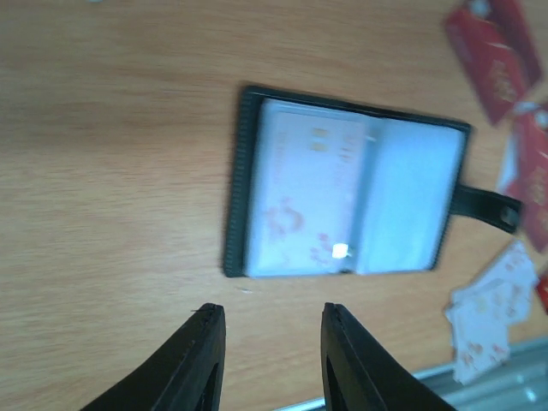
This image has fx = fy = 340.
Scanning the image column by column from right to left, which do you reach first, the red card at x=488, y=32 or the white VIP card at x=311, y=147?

the red card

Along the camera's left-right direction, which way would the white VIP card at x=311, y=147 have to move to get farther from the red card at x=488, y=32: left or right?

left

